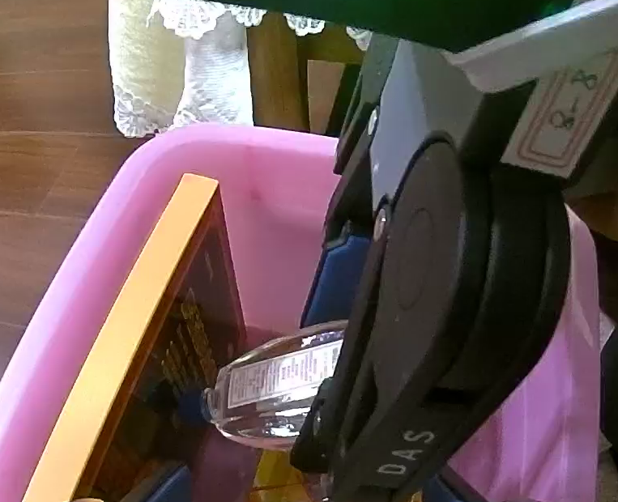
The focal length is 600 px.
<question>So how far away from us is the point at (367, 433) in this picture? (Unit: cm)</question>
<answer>10.7 cm or so.</answer>
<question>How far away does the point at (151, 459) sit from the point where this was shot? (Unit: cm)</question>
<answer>Approximately 20.6 cm.</answer>
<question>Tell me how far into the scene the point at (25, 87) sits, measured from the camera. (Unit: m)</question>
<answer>It's 0.840 m away.</answer>
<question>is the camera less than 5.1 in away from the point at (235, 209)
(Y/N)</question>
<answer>N</answer>
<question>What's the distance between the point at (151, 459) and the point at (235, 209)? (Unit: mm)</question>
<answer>It comes to 108 mm.</answer>
